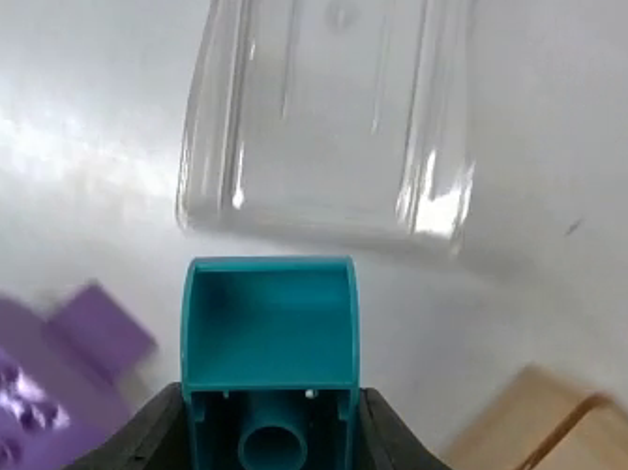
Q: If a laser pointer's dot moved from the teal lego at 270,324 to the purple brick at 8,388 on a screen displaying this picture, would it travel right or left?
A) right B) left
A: B
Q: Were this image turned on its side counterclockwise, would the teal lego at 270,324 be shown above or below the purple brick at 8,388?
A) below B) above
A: B
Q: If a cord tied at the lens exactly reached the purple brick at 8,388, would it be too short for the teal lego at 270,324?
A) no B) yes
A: A
